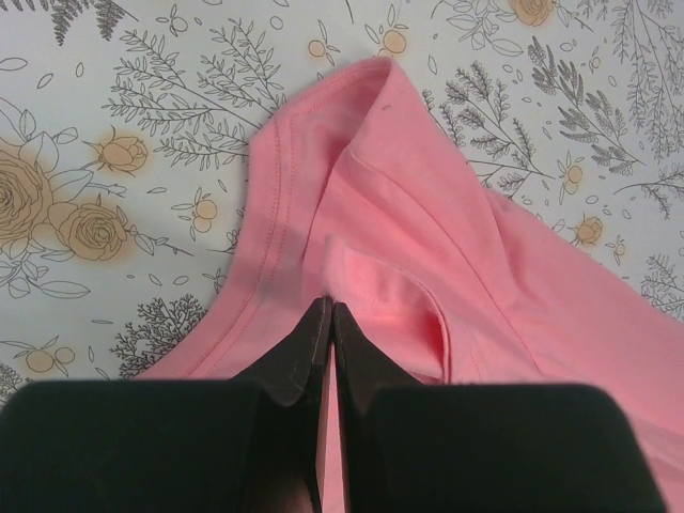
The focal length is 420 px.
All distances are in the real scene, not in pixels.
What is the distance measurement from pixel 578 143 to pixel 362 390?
25.2 centimetres

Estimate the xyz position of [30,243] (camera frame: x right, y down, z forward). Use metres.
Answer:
(-0.138, -0.008, 0.189)

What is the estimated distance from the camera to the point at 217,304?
212mm

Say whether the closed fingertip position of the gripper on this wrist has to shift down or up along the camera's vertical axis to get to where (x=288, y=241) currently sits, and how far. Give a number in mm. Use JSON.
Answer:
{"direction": "up", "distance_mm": 28}

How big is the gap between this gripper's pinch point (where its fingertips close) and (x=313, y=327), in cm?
3.6

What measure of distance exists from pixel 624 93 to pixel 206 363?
0.296m

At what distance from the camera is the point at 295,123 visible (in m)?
0.208

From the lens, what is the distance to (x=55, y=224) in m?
0.190

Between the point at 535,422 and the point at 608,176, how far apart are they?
0.955 feet

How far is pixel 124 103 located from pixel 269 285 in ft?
0.358

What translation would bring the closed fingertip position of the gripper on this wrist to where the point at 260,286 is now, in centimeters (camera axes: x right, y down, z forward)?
(-3.6, -0.4, 6.6)

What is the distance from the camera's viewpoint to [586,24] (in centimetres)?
24.5

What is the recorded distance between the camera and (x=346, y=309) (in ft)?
0.433

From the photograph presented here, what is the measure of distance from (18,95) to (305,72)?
128mm

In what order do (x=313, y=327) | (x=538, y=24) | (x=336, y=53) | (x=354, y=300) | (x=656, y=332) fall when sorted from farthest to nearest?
(x=656, y=332)
(x=538, y=24)
(x=336, y=53)
(x=354, y=300)
(x=313, y=327)

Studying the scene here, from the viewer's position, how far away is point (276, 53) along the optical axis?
0.204m

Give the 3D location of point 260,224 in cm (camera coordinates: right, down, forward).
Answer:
(-3.7, -1.8, 21.1)

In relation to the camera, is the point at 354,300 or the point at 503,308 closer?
the point at 354,300

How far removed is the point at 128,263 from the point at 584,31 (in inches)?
11.26

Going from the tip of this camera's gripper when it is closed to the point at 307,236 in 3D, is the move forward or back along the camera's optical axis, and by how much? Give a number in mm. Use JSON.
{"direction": "forward", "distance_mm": 67}

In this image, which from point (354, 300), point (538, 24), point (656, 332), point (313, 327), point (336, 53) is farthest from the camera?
point (656, 332)

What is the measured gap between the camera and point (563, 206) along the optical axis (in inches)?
10.20

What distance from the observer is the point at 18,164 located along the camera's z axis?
184 millimetres

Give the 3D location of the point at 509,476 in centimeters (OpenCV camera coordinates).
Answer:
(1.2, 1.5, 2.9)

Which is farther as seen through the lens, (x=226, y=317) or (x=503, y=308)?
(x=503, y=308)

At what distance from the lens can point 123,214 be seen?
19.7 centimetres

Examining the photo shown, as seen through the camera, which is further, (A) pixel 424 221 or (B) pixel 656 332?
(B) pixel 656 332
